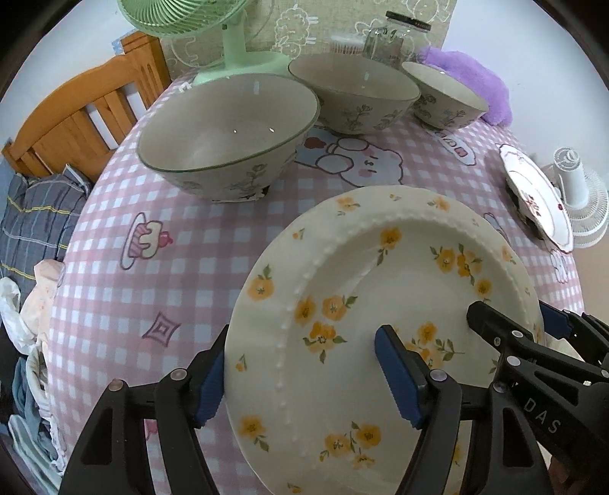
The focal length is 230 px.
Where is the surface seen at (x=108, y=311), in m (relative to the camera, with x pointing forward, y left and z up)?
(0.138, 0.163, -0.037)

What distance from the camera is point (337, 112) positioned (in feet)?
0.529

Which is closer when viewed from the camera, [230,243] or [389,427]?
[389,427]

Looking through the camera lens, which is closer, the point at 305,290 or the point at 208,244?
the point at 305,290

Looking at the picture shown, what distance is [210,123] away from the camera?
6.19 inches

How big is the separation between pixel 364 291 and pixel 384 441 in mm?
88

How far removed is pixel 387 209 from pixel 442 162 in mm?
168

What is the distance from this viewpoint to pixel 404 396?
7.3 cm

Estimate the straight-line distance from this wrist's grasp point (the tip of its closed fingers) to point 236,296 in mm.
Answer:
53

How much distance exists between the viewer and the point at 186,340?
13.7 cm

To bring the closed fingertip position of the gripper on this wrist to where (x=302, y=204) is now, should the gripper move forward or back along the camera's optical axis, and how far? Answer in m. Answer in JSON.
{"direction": "forward", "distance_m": 0.049}

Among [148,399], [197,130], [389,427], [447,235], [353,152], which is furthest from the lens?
[353,152]

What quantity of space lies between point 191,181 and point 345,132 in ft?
0.505

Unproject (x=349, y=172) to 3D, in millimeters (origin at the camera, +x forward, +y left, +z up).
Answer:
(196, -39, 85)

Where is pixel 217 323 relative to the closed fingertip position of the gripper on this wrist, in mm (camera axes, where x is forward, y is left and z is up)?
(13, 59, -3)

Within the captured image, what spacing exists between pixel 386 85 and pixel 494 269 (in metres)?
0.211

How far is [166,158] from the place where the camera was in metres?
0.132

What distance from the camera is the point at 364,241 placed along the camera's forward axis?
12.1 centimetres

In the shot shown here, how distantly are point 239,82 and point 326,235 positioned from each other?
0.157 m

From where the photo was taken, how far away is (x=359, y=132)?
0.626 ft

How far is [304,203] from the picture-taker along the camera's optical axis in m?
0.180

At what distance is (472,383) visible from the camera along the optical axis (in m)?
0.110

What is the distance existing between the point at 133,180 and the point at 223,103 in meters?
0.128

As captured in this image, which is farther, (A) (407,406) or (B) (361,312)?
(B) (361,312)

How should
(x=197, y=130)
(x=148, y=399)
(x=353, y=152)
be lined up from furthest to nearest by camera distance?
(x=353, y=152) → (x=197, y=130) → (x=148, y=399)

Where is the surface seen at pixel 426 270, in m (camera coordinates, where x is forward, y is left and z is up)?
(0.133, -0.075, -0.002)

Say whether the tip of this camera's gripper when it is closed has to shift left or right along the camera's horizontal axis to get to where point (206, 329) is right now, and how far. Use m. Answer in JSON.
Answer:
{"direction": "left", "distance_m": 0.066}
